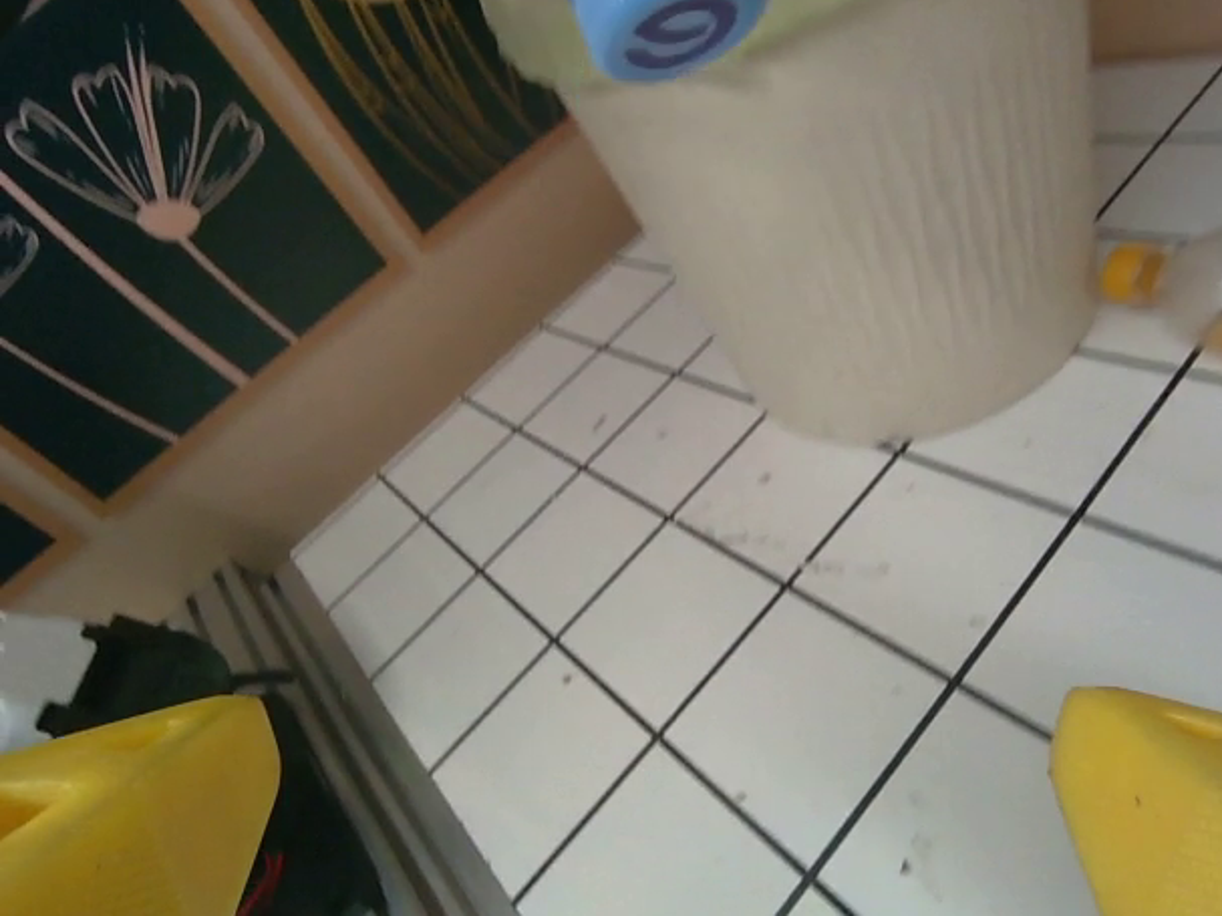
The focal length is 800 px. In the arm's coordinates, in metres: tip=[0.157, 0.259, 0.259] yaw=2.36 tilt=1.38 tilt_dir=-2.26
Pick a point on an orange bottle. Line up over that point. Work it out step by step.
Orange bottle: pixel (1206, 284)
Where the gripper would land: below the image
Error right in the image ≈ 0.186 m
Error up in the image ≈ 0.265 m
Image right, in the arm's axes = (cos(yaw), sin(yaw)) = (cos(2.36), sin(2.36)) = (-0.710, 0.704)
Image up, in the arm's axes = (-sin(yaw), cos(yaw)) = (-0.704, -0.710)
Move = error right * image right + error up * image up = 0.186 * (-0.710, 0.704) + 0.265 * (-0.704, -0.710) = (-0.319, -0.057) m
Goal = tip + move = (0.157, 0.259) + (-0.319, -0.057) = (-0.162, 0.202) m
Distance to move = sqrt((-0.319)^2 + (-0.057)^2) = 0.324 m
Lined up before the move (within 0.02 m)? 0.324 >= 0.02, so no
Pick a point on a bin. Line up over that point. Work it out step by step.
Bin: pixel (906, 210)
Where the gripper would land: below the image
Error right in the image ≈ 0.077 m
Error up in the image ≈ 0.273 m
Image right, in the arm's axes = (cos(yaw), sin(yaw)) = (cos(2.36), sin(2.36)) = (-0.710, 0.704)
Image up, in the arm's axes = (-sin(yaw), cos(yaw)) = (-0.704, -0.710)
Move = error right * image right + error up * image up = 0.077 * (-0.710, 0.704) + 0.273 * (-0.704, -0.710) = (-0.247, -0.140) m
Goal = tip + move = (0.157, 0.259) + (-0.247, -0.140) = (-0.090, 0.119) m
Distance to move = sqrt((-0.247)^2 + (-0.140)^2) = 0.284 m
Lined up before the move (within 0.02 m)? 0.284 >= 0.02, so no
